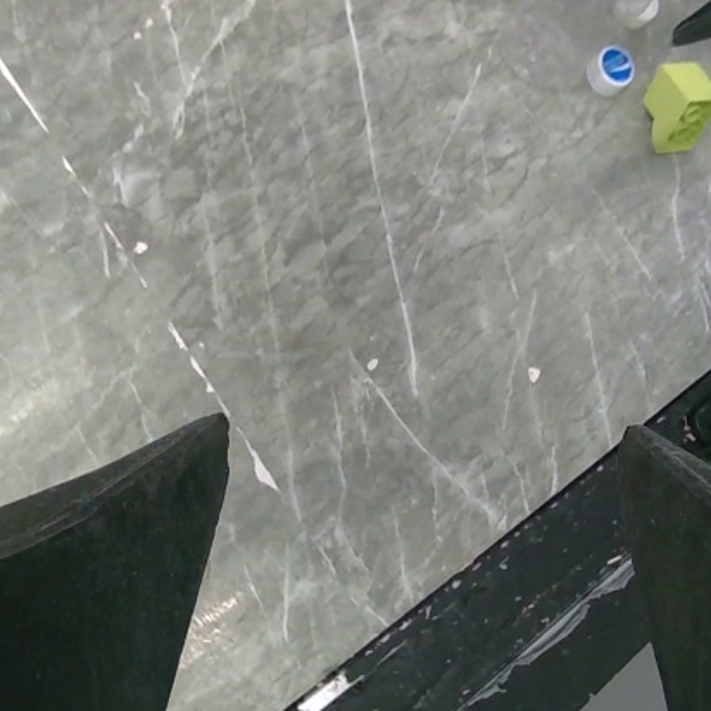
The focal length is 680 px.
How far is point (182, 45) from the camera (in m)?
0.383
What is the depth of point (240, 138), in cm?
38.9
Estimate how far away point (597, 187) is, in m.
0.469
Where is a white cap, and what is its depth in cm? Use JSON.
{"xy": [611, 69], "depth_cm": 46.7}
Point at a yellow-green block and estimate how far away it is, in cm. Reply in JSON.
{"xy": [684, 99], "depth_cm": 45.3}
